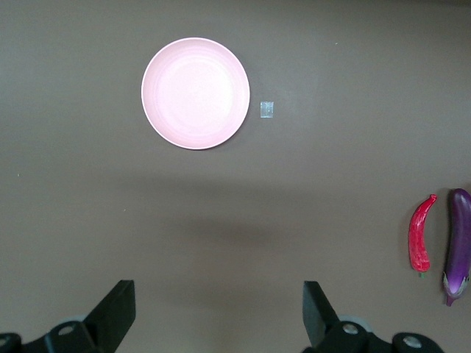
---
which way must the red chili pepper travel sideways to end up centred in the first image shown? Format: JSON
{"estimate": "left"}

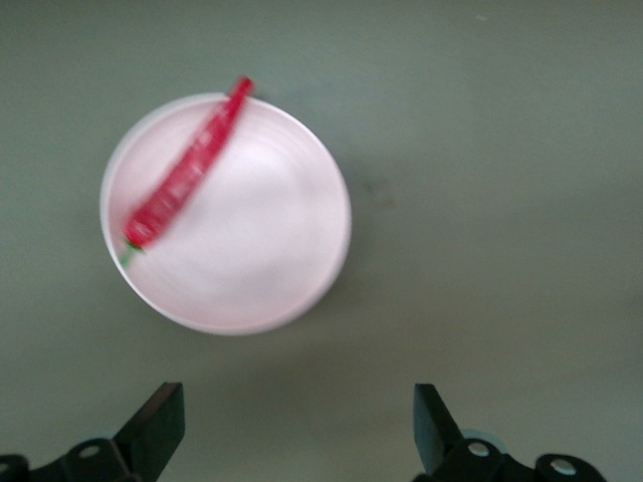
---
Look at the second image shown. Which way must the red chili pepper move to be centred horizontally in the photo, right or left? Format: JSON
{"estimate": "right"}

